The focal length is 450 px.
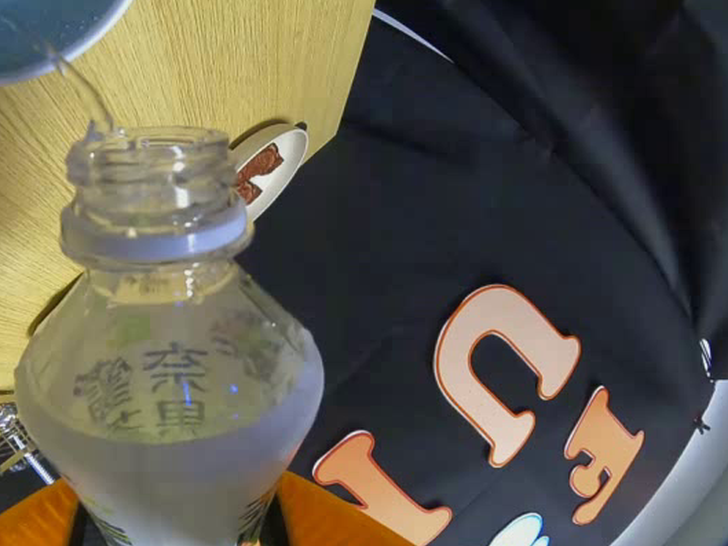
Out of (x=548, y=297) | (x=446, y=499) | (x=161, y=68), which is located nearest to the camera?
(x=161, y=68)

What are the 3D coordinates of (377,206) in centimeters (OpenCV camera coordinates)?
(2.9, -13.3, 81.0)

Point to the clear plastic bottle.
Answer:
(172, 359)

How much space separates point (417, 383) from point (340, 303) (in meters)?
0.20

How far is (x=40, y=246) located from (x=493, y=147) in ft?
2.93

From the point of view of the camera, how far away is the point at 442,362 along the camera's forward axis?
75.2cm

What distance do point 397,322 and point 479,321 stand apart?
0.17 meters

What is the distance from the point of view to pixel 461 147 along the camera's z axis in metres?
0.91

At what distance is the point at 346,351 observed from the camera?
706 millimetres

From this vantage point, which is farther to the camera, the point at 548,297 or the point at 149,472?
the point at 548,297

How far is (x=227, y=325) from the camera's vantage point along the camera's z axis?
7.6 cm

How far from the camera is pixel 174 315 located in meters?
0.07

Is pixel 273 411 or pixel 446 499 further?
pixel 446 499

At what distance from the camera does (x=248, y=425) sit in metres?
0.07

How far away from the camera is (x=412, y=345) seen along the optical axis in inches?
29.29

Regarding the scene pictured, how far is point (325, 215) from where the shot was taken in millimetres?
774

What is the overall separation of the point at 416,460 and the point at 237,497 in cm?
68.6

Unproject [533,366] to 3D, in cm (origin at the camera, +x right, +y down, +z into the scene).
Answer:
(33.8, 19.1, 80.8)
